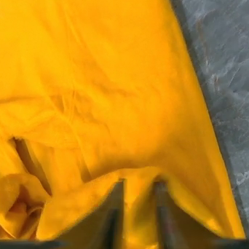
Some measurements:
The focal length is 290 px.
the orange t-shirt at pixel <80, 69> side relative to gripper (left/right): Left.
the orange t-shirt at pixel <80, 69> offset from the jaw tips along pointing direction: 3.1 in.
